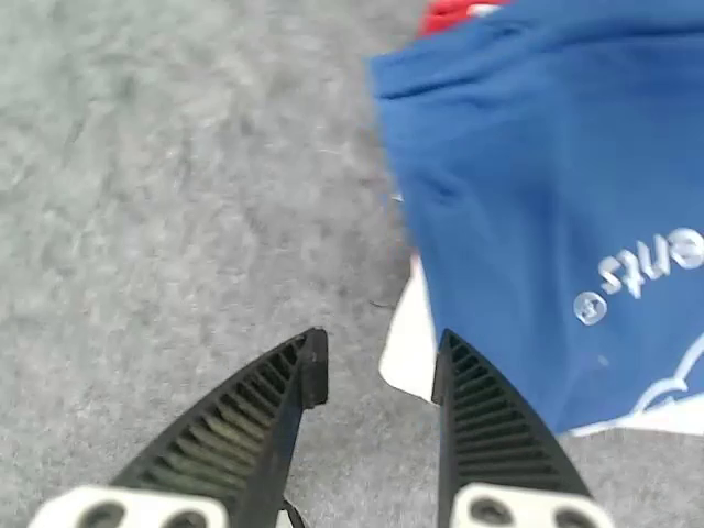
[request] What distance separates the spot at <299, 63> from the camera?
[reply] 23.4 cm
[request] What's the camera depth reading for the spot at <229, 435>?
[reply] 9.0 cm
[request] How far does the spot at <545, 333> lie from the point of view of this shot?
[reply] 18.6 cm
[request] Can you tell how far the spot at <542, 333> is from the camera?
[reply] 18.5 cm
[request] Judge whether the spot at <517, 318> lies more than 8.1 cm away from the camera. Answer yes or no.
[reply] Yes
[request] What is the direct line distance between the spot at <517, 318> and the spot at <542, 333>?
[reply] 1.6 cm
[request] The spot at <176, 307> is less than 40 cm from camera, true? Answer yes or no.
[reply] Yes
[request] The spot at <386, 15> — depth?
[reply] 23.3 cm
